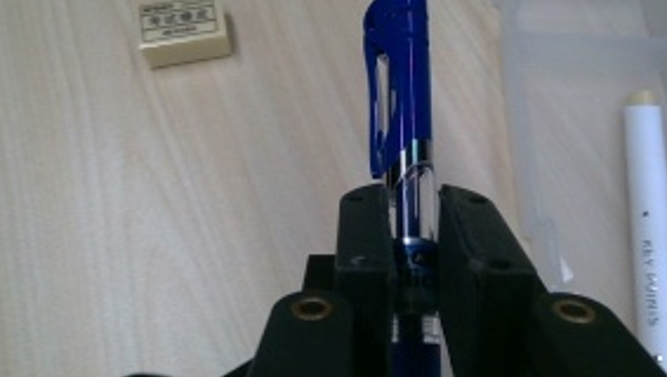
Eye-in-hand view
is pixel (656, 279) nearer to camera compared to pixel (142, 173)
yes
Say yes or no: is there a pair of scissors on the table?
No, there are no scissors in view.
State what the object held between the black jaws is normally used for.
It is a pen, normally used for writing.
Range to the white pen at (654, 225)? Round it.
About 16cm.
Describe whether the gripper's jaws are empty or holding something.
The jaws are holding a blue pen.
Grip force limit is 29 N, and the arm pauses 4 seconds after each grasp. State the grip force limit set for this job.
29 N
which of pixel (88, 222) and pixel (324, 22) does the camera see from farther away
Pixel (324, 22) is further away.
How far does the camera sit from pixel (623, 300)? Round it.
The camera is 17cm from pixel (623, 300).
